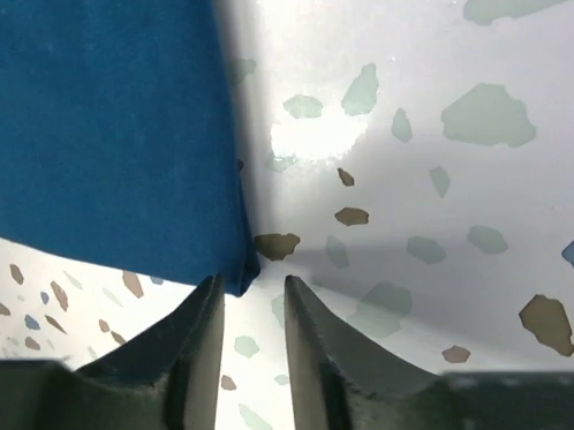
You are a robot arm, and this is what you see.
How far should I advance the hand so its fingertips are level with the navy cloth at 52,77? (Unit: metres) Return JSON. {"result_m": 0.07}
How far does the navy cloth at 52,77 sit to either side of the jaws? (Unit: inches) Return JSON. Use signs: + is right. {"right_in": -3}
